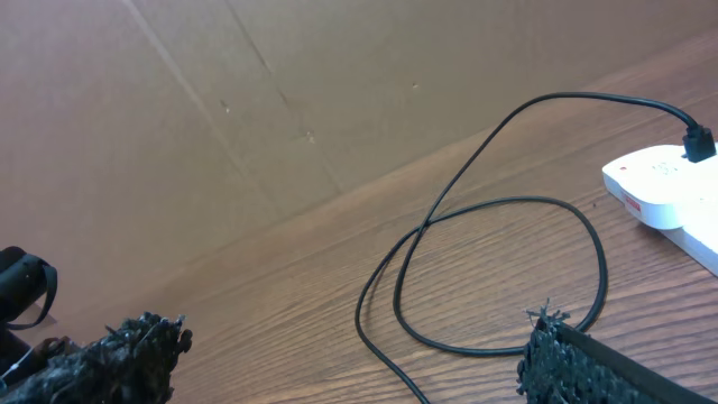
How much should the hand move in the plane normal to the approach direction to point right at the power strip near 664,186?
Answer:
right: 21.3cm, then down: 2.4cm
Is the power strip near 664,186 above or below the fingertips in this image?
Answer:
above
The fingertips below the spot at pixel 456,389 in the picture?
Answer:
no
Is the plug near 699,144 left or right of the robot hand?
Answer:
right
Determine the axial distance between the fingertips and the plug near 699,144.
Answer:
16.0cm
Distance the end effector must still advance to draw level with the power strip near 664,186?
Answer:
16.1cm
